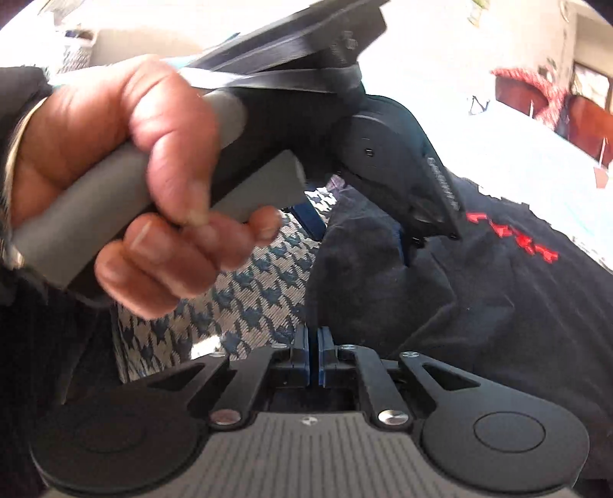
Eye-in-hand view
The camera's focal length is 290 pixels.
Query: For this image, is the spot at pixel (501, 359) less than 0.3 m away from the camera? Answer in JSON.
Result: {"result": true}
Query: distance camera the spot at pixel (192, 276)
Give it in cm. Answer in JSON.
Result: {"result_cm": 9.8}
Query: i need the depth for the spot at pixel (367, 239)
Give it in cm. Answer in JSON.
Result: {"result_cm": 25.1}
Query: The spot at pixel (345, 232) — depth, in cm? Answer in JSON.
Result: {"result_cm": 25.0}
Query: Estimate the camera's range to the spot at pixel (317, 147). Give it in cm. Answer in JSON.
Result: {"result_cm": 13.1}
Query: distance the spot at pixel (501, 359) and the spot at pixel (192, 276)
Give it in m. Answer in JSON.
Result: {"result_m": 0.203}
